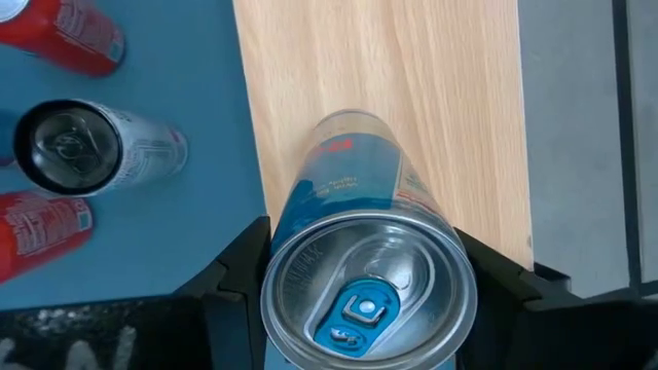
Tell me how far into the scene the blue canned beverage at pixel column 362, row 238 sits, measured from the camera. 7.7 cm from the camera.
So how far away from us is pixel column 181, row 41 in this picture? Estimated at 33.5 cm.
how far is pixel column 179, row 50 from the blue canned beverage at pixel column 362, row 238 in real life Around 34.1 cm, point to point.
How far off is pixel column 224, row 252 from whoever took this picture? Maybe 8.0 cm.
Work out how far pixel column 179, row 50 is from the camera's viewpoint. Its depth is about 33.6 cm.
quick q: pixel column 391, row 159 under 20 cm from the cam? Yep.
